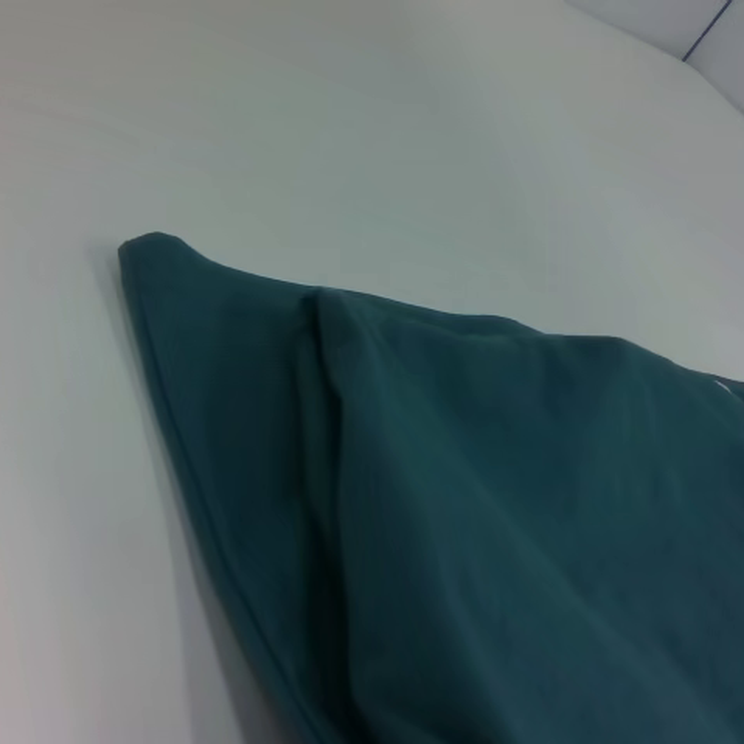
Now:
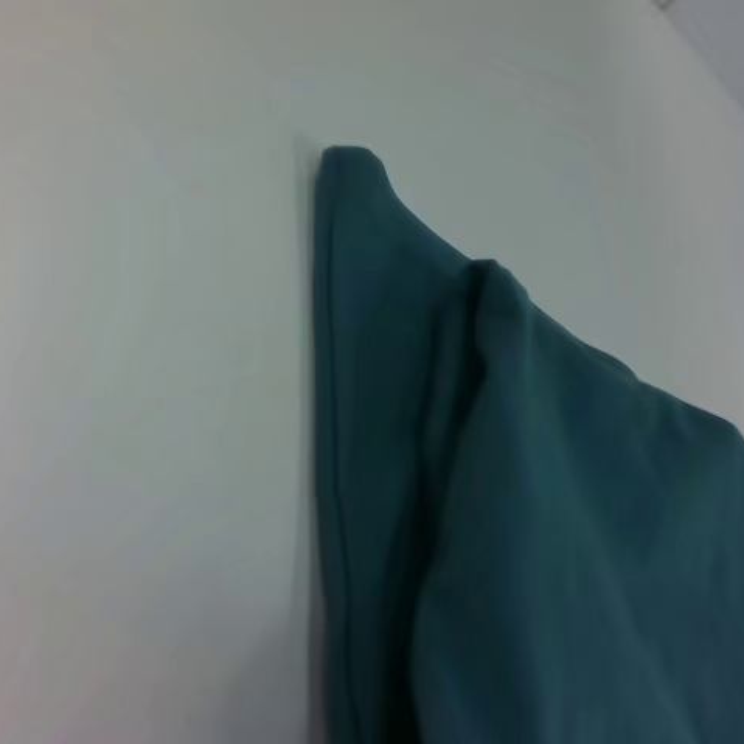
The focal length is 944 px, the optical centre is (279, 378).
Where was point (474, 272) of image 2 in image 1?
[308, 305]
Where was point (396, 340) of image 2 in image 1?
[252, 404]
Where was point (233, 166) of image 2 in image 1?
[27, 307]
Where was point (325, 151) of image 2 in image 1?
[119, 249]
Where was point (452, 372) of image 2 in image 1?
[315, 412]
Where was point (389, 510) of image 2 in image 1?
[291, 582]
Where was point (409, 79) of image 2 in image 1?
[195, 132]
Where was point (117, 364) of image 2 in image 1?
out of view
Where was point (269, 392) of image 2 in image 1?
[130, 519]
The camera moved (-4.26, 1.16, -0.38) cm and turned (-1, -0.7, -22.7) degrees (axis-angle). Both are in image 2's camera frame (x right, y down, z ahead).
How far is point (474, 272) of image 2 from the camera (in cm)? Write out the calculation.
In image 1: (308, 305)
Lens distortion: small
With the camera's turn undone = (308, 305) rotated by (1, 0.7, 22.7) degrees = (349, 308)
Disparity in x = 349 − 474 = -125 px
Pixels from centre = 349 − 279 = 70 px
Depth = (focal length × move right − pixels from centre × move ahead) / disparity = (944 × (-4.26) − 70 × (-0.38)) / (-125) = (-4021.44 − (-26.6)) / (-125) = -3994.84 / (-125) = 32.0 cm
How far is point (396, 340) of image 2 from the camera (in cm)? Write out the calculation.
In image 1: (252, 404)
Lens distortion: small
With the camera's turn undone = (252, 404) rotated by (1, 0.7, 22.7) degrees = (259, 378)
Disparity in x = 259 − 396 = -137 px
Pixels from centre = 259 − 279 = -20 px
Depth = (focal length × move right − pixels from centre × move ahead) / disparity = (944 × (-4.26) − (-20) × (-0.38)) / (-137) = (-4021.44 − 7.6) / (-137) = -4029.04 / (-137) = 29.4 cm
